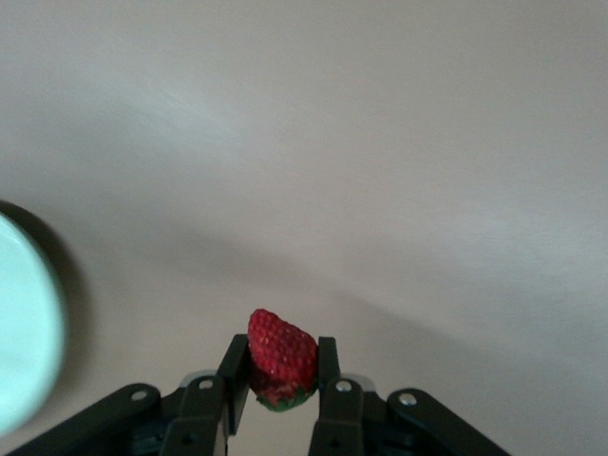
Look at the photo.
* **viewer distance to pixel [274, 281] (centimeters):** 27.5
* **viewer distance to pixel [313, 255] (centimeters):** 27.0
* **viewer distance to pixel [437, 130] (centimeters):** 25.5
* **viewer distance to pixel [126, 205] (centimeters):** 28.1
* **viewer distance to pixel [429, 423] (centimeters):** 9.8
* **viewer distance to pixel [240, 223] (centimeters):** 27.4
